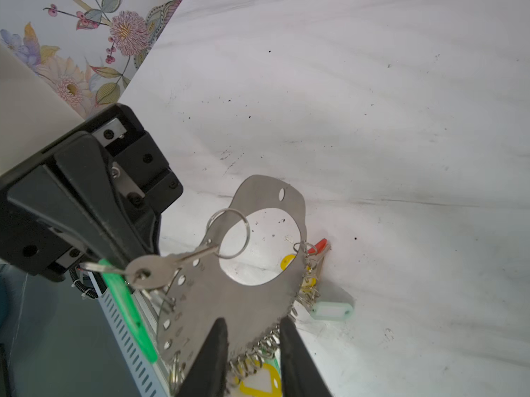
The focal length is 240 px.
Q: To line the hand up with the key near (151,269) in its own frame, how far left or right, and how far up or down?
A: Go 0.036 metres left and 0.026 metres up.
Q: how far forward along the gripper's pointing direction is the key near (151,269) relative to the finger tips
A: Close to 0.006 metres.
